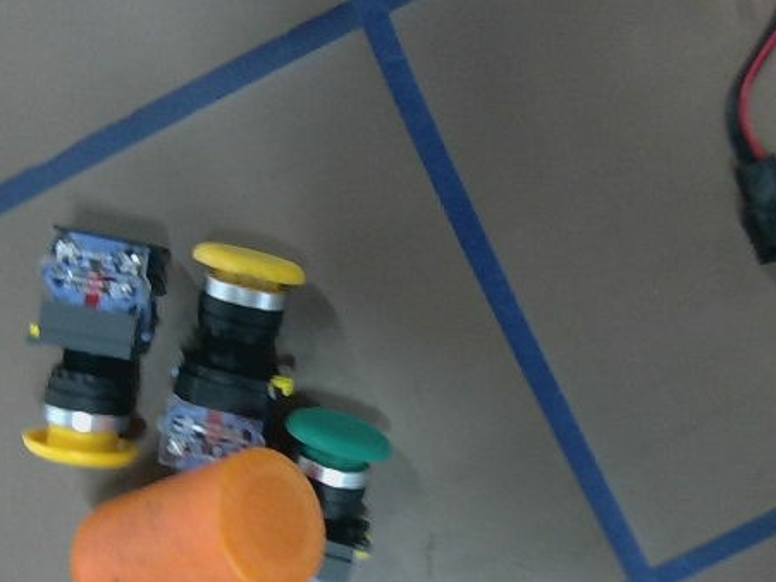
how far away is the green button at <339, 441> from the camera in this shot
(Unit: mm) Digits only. 273
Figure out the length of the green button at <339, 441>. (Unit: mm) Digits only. 38
